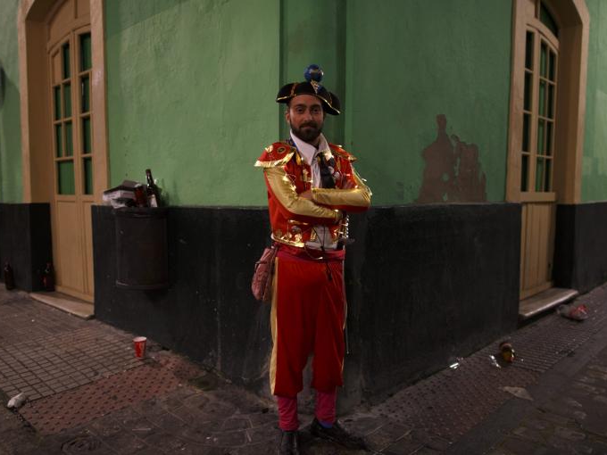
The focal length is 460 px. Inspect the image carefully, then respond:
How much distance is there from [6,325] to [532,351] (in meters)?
5.53

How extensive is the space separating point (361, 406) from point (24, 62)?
6.15 m

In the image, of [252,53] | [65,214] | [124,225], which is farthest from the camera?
[65,214]

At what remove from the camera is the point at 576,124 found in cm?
616

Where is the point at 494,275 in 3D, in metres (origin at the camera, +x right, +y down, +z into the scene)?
(1.93, 0.48, 4.61)

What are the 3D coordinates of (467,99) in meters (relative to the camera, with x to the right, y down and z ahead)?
(1.50, -1.18, 4.22)

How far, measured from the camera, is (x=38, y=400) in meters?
3.43

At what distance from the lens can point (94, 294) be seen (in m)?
5.47

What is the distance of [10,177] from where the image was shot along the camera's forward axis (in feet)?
22.6

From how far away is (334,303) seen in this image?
2690 mm

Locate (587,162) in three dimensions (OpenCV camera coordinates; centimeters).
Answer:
(416, -95, 668)

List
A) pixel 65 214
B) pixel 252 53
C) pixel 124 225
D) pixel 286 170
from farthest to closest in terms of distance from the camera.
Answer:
pixel 65 214 > pixel 124 225 > pixel 252 53 > pixel 286 170

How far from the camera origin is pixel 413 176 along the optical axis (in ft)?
12.0

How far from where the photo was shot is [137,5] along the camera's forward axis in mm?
4431

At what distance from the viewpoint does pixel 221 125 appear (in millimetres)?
3681

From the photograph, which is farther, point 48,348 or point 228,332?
point 48,348

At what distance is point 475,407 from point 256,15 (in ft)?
10.6

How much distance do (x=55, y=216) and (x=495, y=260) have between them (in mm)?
5675

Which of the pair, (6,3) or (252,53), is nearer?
(252,53)

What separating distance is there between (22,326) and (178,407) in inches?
111

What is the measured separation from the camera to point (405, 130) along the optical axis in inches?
141

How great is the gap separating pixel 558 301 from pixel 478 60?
3255 millimetres

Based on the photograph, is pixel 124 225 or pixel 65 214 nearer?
pixel 124 225
